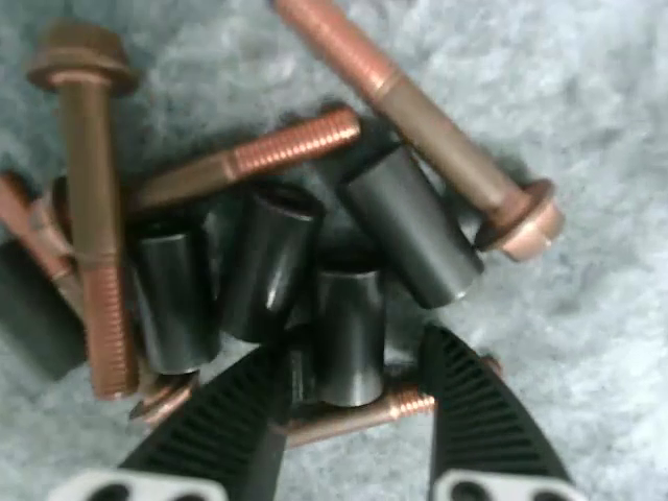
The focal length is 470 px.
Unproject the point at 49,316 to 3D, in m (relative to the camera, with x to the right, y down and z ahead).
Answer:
(-0.071, 0.016, 0.114)

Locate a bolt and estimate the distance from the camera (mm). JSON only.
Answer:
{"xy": [365, 412], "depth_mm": 121}

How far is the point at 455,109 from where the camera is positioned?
3.98 inches

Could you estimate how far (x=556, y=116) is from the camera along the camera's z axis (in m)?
0.100

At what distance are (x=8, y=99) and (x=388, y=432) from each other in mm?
124

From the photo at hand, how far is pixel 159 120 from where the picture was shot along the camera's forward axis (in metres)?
0.104

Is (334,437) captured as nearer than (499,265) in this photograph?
No

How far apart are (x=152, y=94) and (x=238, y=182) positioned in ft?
0.085

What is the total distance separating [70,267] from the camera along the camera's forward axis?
0.363 ft

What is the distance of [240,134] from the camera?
4.10 inches

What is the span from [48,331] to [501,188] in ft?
0.360

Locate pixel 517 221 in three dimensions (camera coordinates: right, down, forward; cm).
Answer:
(3.5, -0.6, 9.6)

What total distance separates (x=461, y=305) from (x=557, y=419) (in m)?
0.044

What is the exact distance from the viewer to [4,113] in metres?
0.105

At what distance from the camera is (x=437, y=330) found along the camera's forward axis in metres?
0.116

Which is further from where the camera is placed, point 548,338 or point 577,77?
point 548,338

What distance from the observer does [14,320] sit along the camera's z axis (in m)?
0.111
